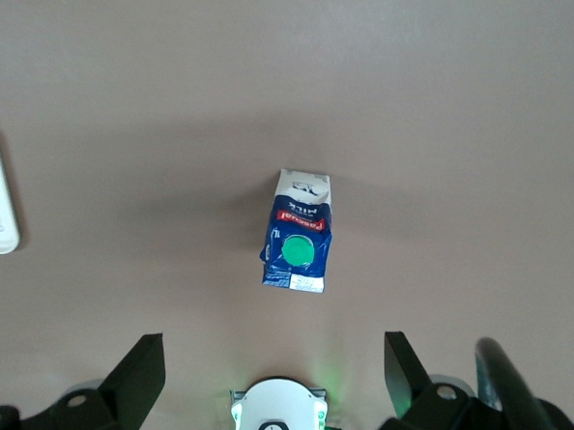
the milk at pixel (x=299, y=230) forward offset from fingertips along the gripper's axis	10 in.
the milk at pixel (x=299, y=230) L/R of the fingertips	Right.
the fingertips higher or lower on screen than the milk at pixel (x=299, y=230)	Lower.
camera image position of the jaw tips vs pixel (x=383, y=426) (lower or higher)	Higher.
